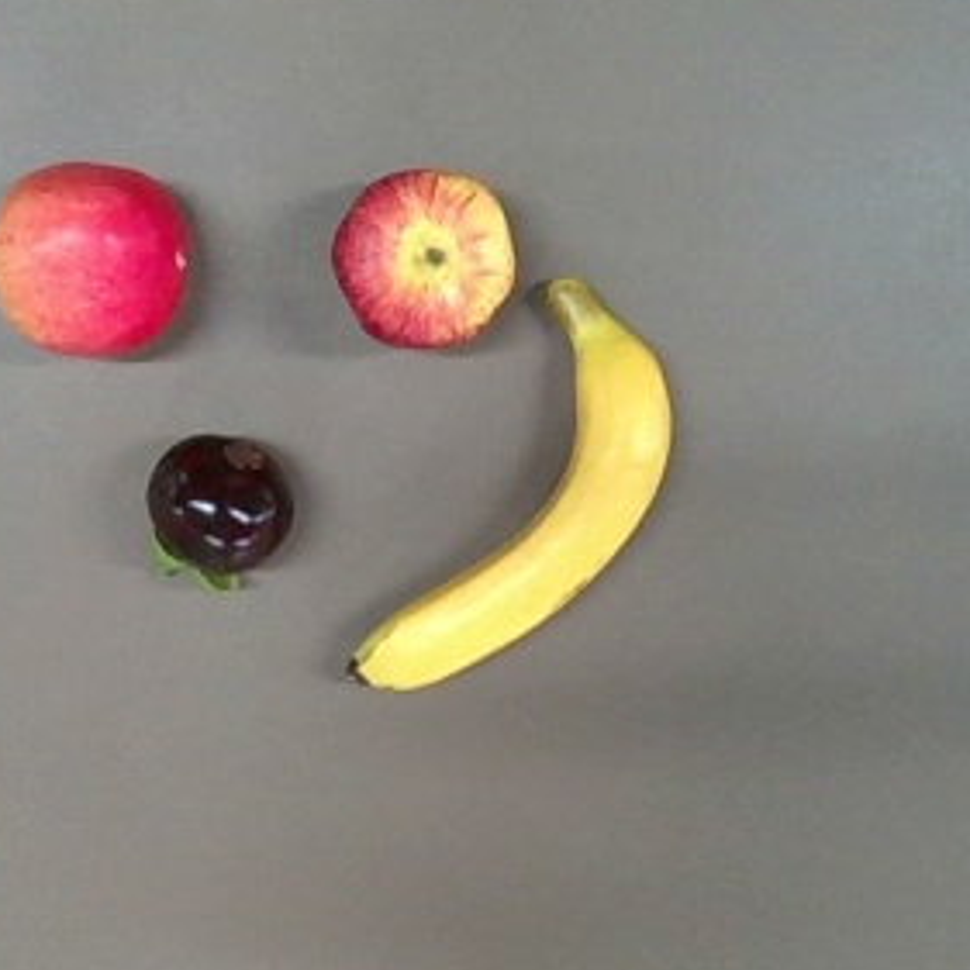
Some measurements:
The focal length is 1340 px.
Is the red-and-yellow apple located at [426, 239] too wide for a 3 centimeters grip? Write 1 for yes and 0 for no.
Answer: 1
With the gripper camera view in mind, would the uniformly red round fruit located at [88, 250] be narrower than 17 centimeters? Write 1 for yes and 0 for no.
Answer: 1
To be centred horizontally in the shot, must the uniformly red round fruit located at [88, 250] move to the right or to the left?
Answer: right
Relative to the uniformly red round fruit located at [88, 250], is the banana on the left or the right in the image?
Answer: right
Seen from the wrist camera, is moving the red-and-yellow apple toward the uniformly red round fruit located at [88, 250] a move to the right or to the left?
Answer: left
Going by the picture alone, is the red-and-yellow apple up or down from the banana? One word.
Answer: up
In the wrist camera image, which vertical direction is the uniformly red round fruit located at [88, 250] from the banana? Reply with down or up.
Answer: up
